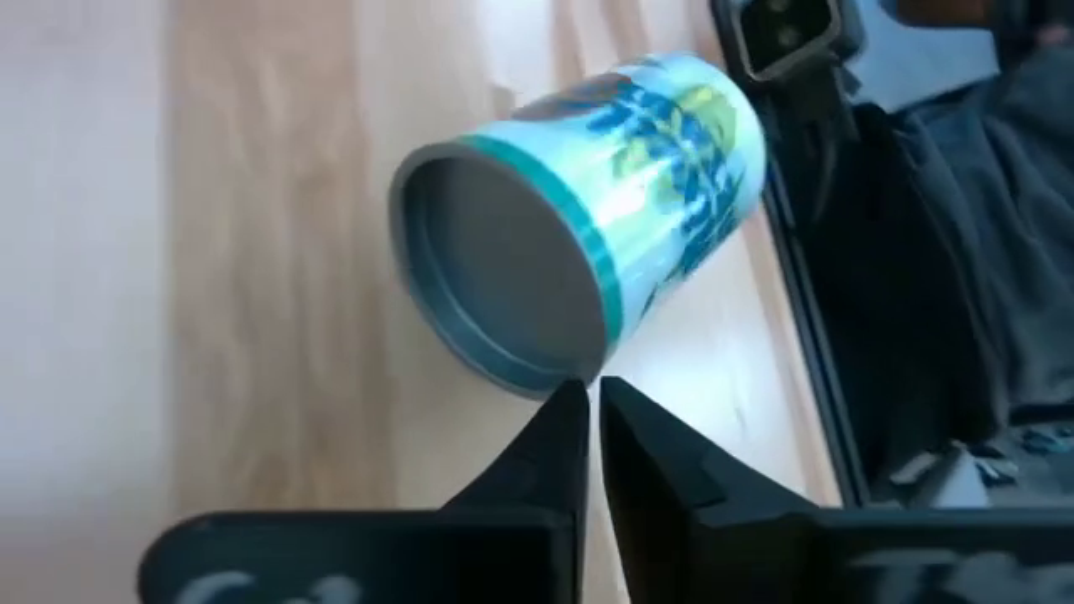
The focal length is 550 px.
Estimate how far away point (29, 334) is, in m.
0.099
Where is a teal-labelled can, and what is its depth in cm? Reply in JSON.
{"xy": [564, 210], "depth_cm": 9.5}
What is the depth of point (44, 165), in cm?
10.7
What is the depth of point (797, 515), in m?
0.039
